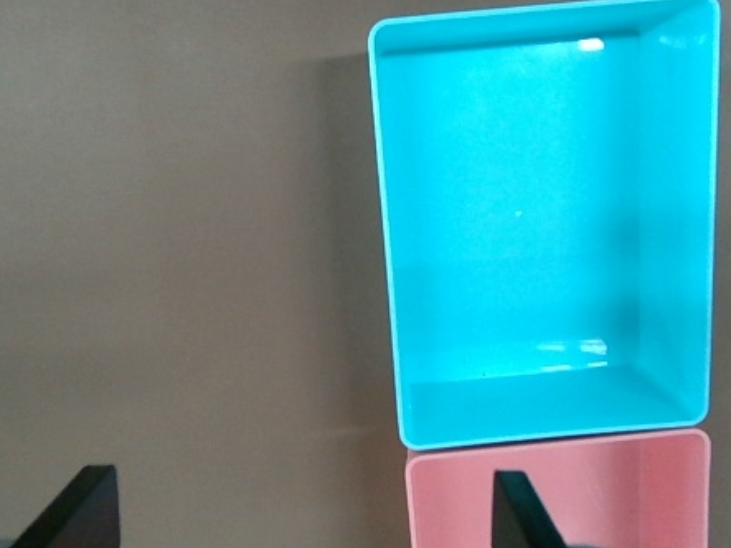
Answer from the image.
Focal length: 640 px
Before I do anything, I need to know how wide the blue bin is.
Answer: 254 mm.
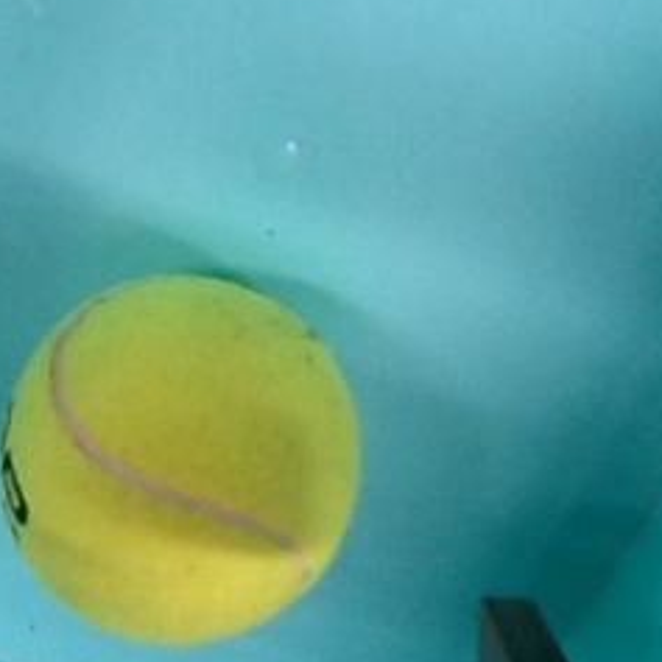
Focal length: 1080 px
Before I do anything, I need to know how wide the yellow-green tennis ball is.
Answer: 60 mm.
